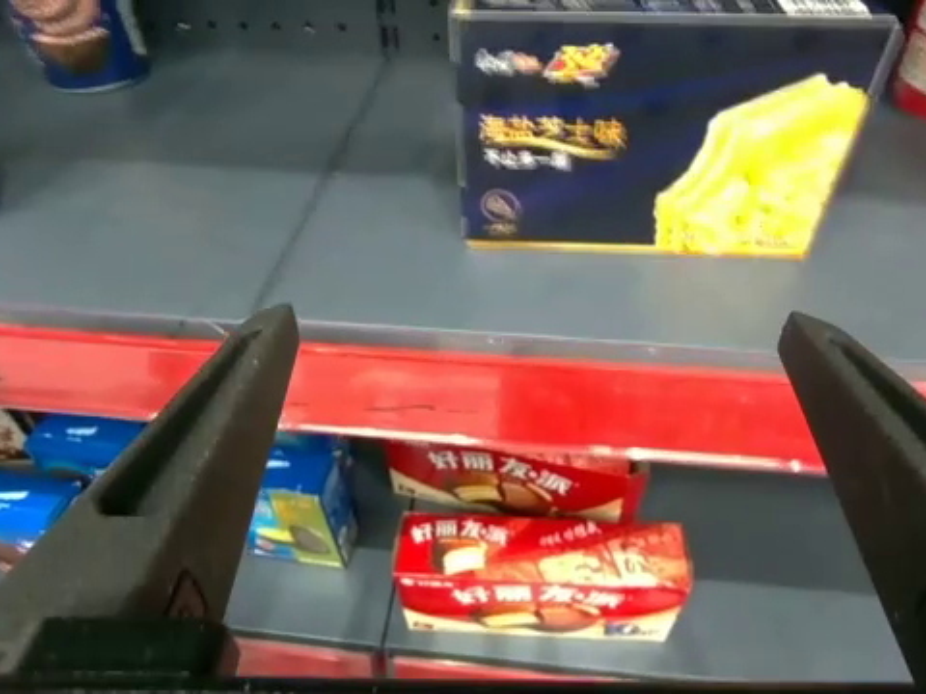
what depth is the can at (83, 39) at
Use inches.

approximately 15.5 in

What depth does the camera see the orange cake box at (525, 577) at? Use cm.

approximately 48.4 cm

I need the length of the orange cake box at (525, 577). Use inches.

approximately 8.9 in

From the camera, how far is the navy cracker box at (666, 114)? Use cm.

approximately 24.0 cm

